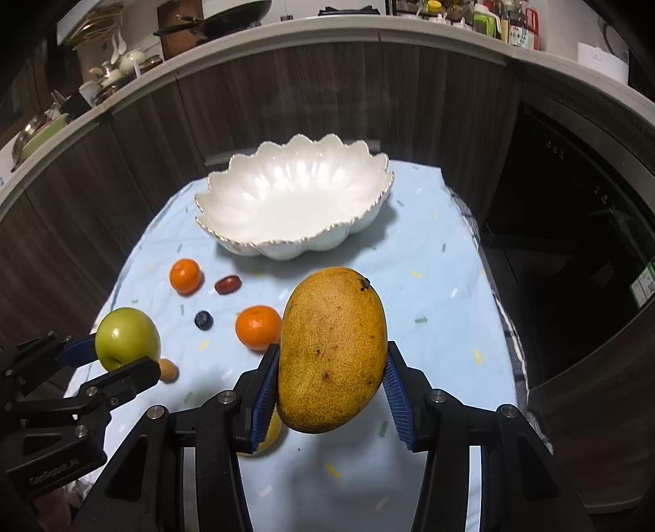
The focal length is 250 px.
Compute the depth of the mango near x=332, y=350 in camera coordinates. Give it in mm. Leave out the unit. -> 94
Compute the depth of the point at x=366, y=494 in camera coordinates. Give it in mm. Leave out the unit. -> 150
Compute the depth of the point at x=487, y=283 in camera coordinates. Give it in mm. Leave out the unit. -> 259
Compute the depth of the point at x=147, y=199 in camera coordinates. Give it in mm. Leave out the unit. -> 838
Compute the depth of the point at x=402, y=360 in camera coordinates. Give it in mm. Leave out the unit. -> 99
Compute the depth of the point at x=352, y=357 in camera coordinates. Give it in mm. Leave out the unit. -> 93
